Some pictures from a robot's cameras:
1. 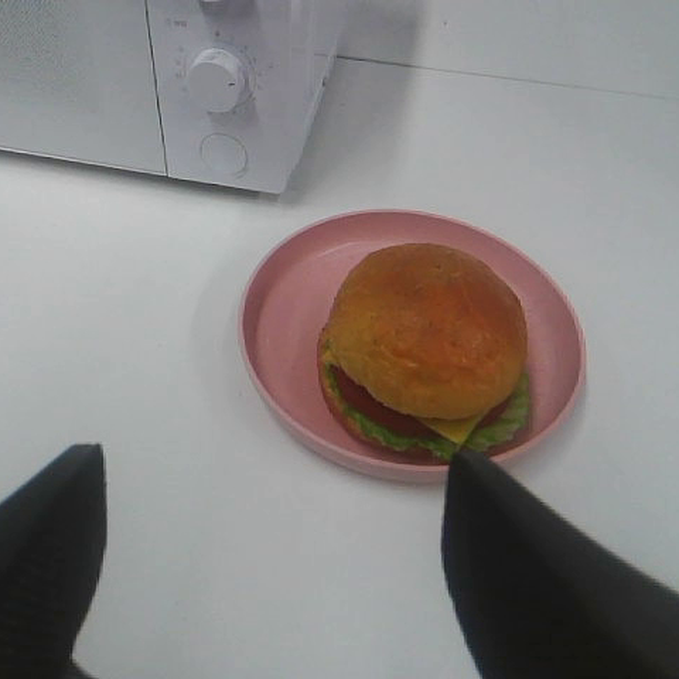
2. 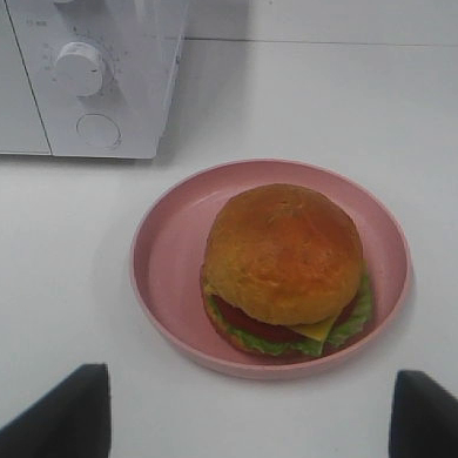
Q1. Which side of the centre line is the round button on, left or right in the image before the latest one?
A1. left

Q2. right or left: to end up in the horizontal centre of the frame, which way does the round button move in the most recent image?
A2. right

